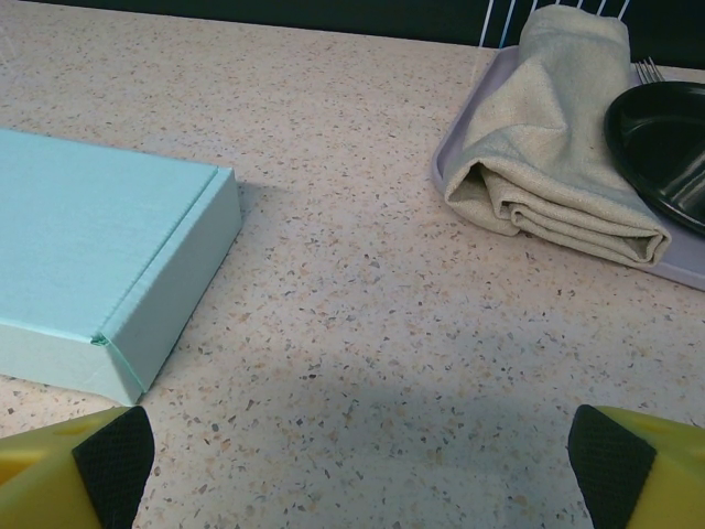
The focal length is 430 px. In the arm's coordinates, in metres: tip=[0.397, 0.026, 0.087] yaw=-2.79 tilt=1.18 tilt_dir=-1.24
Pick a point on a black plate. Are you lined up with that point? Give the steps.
Black plate: pixel (661, 143)
Where the gripper would land if it went straight down: (348, 512)
Offset right in the image ~ 0.192 m
Offset up in the image ~ 0.198 m
Image right, in the arm's axes = (cos(yaw), sin(yaw)) = (cos(-2.79), sin(-2.79)) = (-0.939, -0.344)
Image up, in the arm's axes = (-sin(yaw), cos(yaw)) = (0.344, -0.939)
Move = offset right * image right + offset up * image up = 0.192 * (-0.939, -0.344) + 0.198 * (0.344, -0.939) = (-0.112, -0.252) m
Target = tip + move = (0.397, 0.026) + (-0.112, -0.252) = (0.285, -0.226) m
Length of the move = sqrt((-0.112)**2 + (-0.252)**2) = 0.276 m
Lined up (within 0.02 m)? 0.276 >= 0.02, so no
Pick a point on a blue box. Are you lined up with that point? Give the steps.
Blue box: pixel (99, 276)
Where the gripper would land if it went straight down: (348, 512)
Offset right in the image ~ -0.096 m
Offset up in the image ~ 0.069 m
Image right, in the arm's axes = (cos(yaw), sin(yaw)) = (cos(-2.79), sin(-2.79)) = (-0.939, -0.344)
Image up, in the arm's axes = (-sin(yaw), cos(yaw)) = (0.344, -0.939)
Move = offset right * image right + offset up * image up = -0.096 * (-0.939, -0.344) + 0.069 * (0.344, -0.939) = (0.114, -0.032) m
Target = tip + move = (0.397, 0.026) + (0.114, -0.032) = (0.511, -0.006) m
Length of the move = sqrt(0.114**2 + (-0.032)**2) = 0.118 m
Lined up (within 0.02 m)? 0.118 >= 0.02, so no
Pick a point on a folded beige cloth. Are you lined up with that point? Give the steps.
Folded beige cloth: pixel (551, 143)
Where the gripper would land if it went straight down: (348, 512)
Offset right in the image ~ 0.107 m
Offset up in the image ~ 0.169 m
Image right, in the arm's axes = (cos(yaw), sin(yaw)) = (cos(-2.79), sin(-2.79)) = (-0.939, -0.344)
Image up, in the arm's axes = (-sin(yaw), cos(yaw)) = (0.344, -0.939)
Move = offset right * image right + offset up * image up = 0.107 * (-0.939, -0.344) + 0.169 * (0.344, -0.939) = (-0.042, -0.195) m
Target = tip + move = (0.397, 0.026) + (-0.042, -0.195) = (0.355, -0.169) m
Length of the move = sqrt((-0.042)**2 + (-0.195)**2) = 0.199 m
Lined up (within 0.02 m)? 0.199 >= 0.02, so no
